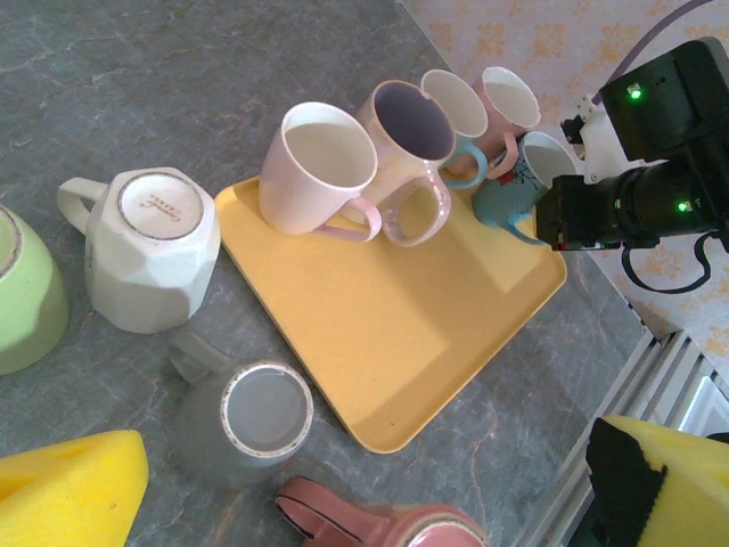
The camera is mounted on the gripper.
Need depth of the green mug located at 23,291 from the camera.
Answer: 228 mm
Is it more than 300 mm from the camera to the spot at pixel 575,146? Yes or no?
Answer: Yes
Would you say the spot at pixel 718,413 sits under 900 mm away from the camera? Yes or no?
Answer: Yes
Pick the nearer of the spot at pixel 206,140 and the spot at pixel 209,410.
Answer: The spot at pixel 209,410
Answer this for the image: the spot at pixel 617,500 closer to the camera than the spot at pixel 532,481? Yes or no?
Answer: Yes
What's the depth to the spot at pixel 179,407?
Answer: 318 mm
